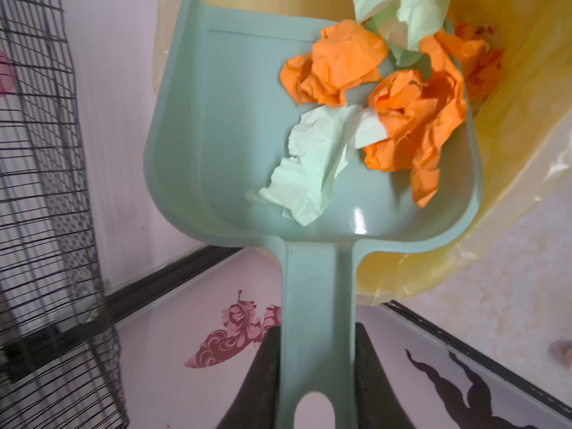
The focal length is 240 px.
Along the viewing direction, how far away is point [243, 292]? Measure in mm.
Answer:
About 479 millimetres.
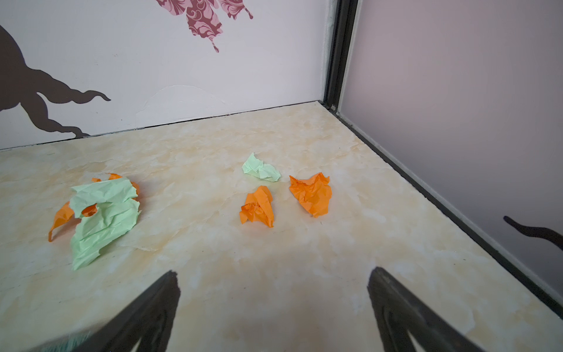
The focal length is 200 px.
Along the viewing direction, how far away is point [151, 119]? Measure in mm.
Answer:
About 431 millimetres.
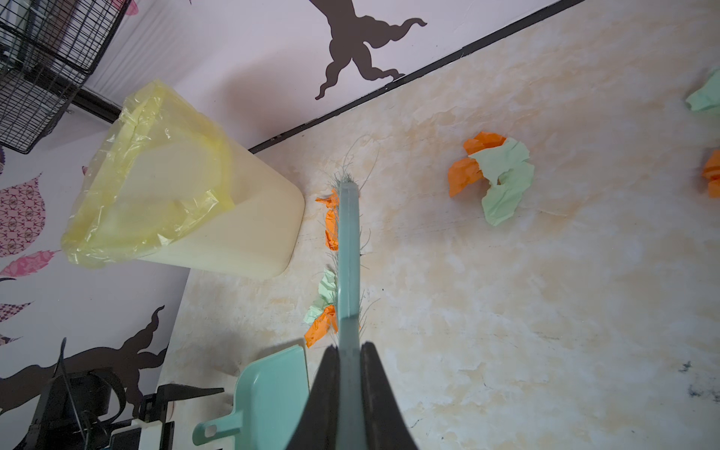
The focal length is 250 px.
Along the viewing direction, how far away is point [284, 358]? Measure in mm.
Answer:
About 404 millimetres.
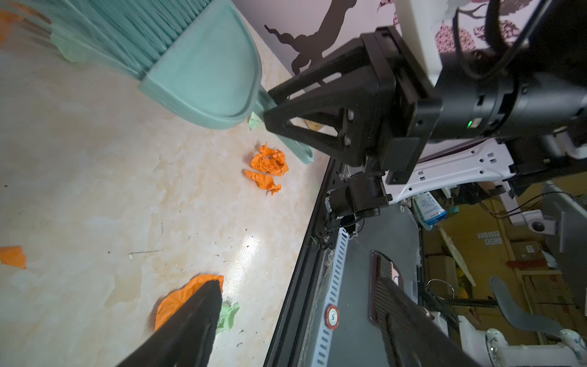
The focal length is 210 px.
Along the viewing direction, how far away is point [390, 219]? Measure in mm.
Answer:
About 716 millimetres.
